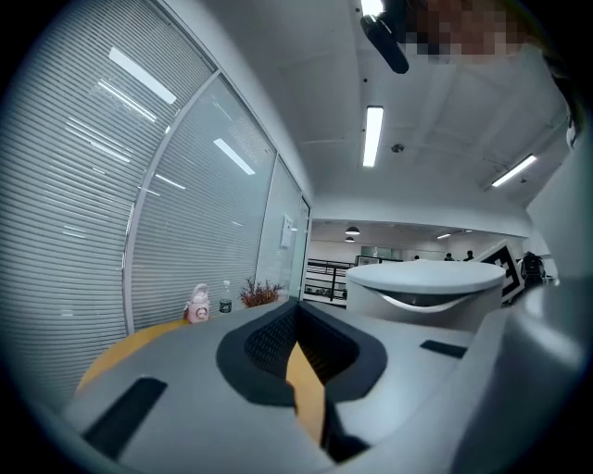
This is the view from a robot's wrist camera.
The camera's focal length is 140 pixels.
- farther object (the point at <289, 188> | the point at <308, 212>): The point at <308, 212>
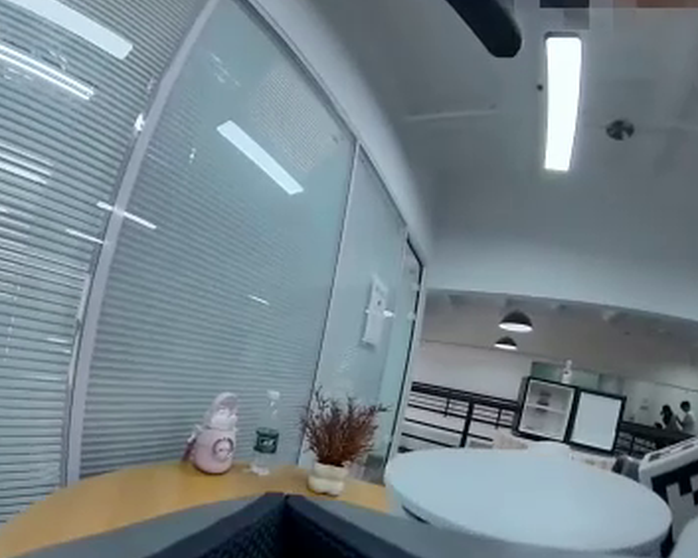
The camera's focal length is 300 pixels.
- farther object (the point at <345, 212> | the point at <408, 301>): The point at <408, 301>
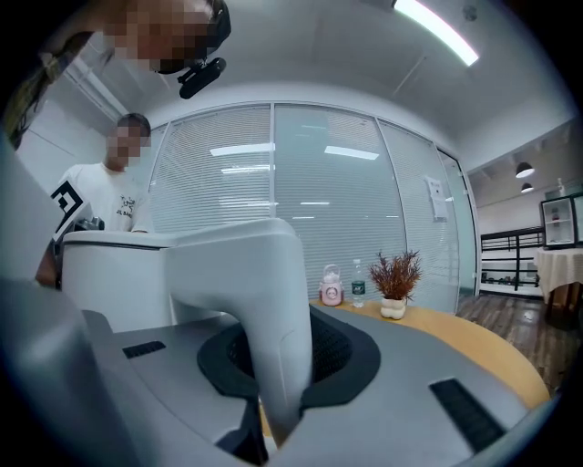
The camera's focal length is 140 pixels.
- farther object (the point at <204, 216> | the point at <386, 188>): The point at <386, 188>
